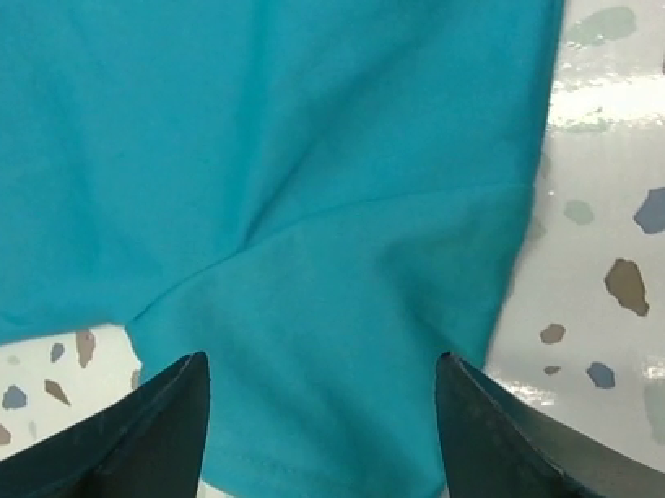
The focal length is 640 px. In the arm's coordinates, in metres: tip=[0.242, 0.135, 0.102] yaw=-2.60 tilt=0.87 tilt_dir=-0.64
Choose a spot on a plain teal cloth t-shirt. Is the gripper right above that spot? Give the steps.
Plain teal cloth t-shirt: at (233, 127)
Going straight down, the gripper lands at: (424, 324)
Offset right in the picture ~ -0.076 m
Offset up in the picture ~ 0.073 m
Picture right, in the arm's axes = (cos(yaw), sin(yaw)) = (cos(-2.60), sin(-2.60)) = (-0.857, -0.516)
Picture up, in the arm's axes = (-sin(yaw), cos(yaw)) = (0.516, -0.857)
Move = offset right * picture right + offset up * picture up = -0.076 * (-0.857, -0.516) + 0.073 * (0.516, -0.857) = (0.103, -0.023) m
Target = tip + move = (0.242, 0.135) + (0.103, -0.023) = (0.345, 0.112) m
Distance to move = sqrt(0.103**2 + (-0.023)**2) = 0.106 m
Lined up (within 0.02 m)? 0.106 >= 0.02, so no
